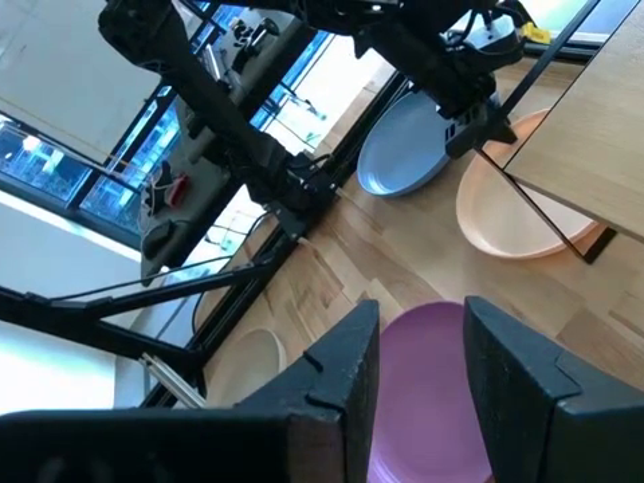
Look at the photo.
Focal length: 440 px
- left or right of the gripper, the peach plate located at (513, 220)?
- Right.
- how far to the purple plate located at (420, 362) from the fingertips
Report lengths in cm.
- 38.0cm.
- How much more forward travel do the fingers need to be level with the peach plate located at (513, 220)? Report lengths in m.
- 0.362m.
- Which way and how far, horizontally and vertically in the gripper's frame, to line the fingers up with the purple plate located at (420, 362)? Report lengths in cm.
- Right: 3.3cm, then down: 23.2cm.
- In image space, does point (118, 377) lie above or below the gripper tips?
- Below.
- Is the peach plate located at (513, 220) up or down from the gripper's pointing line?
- Down.
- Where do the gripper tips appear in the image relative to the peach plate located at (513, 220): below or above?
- Below.
